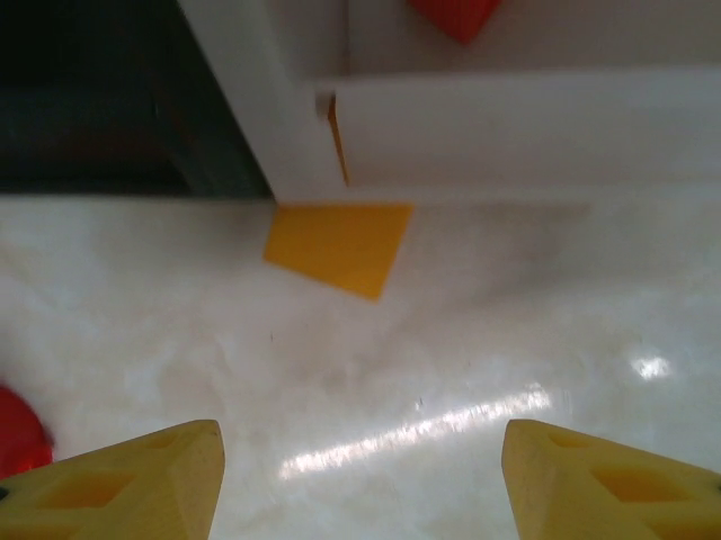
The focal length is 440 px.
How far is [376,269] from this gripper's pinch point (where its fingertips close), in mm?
40

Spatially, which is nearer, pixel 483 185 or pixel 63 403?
pixel 483 185

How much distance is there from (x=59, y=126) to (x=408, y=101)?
64mm

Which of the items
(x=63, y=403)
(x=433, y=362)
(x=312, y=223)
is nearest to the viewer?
(x=312, y=223)

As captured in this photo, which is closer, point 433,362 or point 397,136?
point 397,136

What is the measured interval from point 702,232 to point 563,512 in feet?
0.277

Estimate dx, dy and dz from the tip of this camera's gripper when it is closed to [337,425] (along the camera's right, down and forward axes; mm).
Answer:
(-8, 12, 47)

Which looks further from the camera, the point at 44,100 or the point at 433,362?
the point at 433,362

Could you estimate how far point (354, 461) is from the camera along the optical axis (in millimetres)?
143

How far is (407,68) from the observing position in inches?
4.23

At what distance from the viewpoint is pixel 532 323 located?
0.403ft

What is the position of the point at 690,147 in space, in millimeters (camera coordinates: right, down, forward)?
(53, -21, 71)

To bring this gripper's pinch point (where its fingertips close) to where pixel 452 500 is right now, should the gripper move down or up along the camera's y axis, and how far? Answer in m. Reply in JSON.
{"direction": "down", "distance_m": 0.037}

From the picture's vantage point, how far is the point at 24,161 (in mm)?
90

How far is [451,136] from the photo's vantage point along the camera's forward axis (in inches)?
2.81

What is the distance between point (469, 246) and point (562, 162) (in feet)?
0.150

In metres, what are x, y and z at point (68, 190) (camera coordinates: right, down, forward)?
(-0.064, -0.019, 0.097)

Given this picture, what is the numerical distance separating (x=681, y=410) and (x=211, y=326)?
139mm

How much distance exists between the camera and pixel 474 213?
11.7 cm

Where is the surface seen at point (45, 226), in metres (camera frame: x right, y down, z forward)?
(-0.097, -0.015, 0.135)

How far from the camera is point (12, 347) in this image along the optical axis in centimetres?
14.9

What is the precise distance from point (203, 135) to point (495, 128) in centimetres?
4.7

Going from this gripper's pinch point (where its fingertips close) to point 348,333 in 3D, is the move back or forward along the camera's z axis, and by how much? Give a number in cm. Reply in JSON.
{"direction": "forward", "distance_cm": 3.8}

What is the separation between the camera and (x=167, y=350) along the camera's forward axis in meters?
0.141

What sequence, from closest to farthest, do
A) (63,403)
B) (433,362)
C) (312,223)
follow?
(312,223), (433,362), (63,403)

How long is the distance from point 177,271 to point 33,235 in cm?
4.8

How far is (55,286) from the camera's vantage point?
14.0cm
